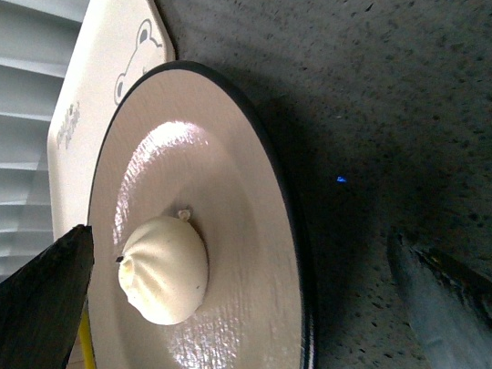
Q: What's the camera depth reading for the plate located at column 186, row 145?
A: 21.4 centimeters
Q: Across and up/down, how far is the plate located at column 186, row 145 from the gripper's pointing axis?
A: 1.7 centimeters left, then 3.3 centimeters down
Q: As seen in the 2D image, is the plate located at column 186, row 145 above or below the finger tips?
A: above
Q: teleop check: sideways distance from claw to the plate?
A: 1.7 centimeters left
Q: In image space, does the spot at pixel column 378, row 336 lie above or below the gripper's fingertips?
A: below
